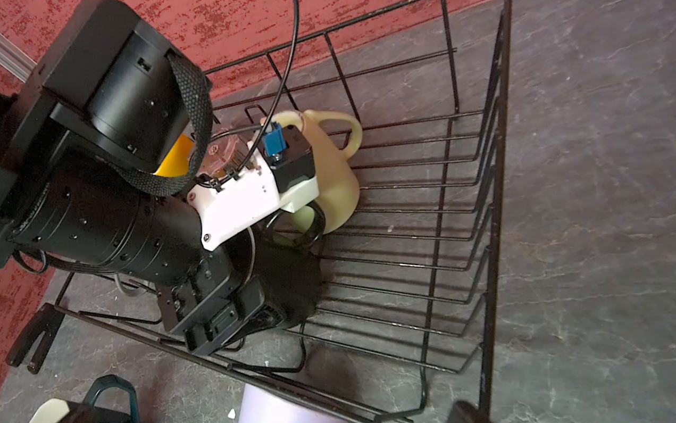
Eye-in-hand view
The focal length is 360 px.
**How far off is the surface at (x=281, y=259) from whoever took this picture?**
289 mm

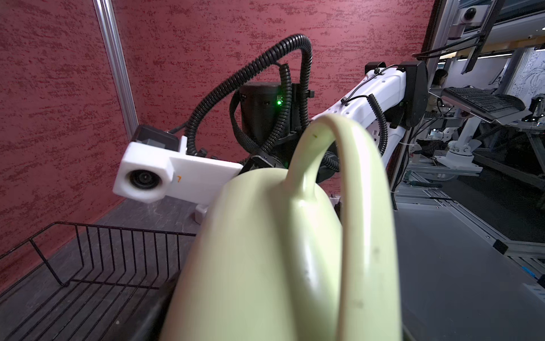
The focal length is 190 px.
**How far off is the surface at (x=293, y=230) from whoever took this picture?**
71 mm

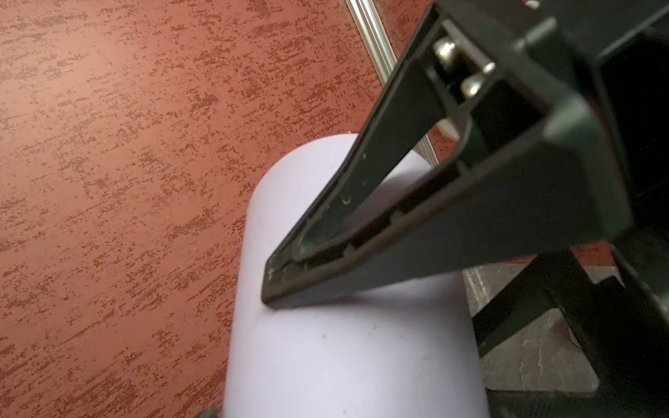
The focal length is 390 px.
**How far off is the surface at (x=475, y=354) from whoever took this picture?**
97 mm

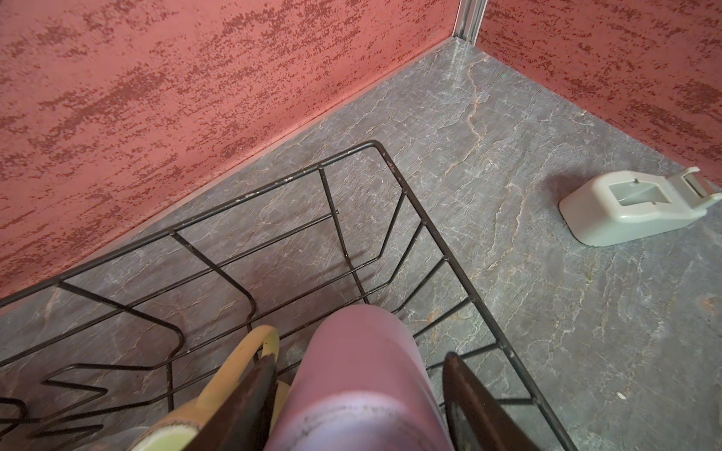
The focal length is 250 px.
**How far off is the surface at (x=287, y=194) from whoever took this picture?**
329 mm

